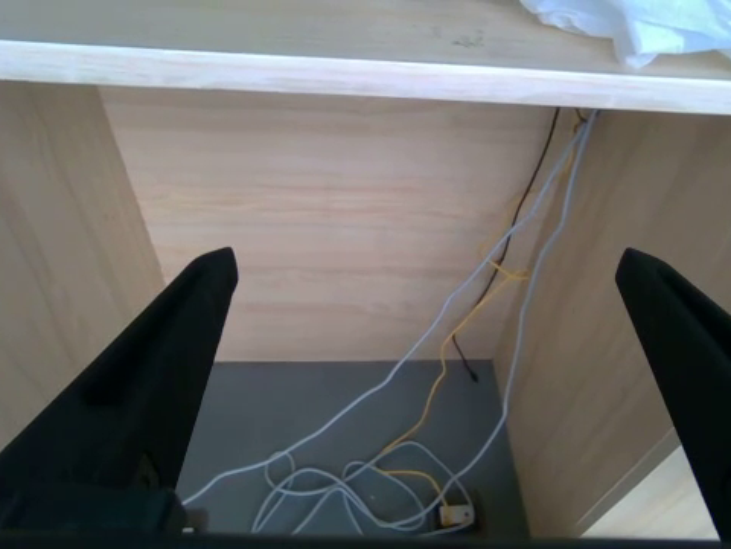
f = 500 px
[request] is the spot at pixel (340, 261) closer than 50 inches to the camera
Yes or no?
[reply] yes
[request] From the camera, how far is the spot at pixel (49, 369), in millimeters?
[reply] 586
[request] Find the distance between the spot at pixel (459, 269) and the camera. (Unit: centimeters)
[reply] 95.0
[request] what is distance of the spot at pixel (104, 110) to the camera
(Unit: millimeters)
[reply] 704
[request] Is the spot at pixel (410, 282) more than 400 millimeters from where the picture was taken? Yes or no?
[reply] yes
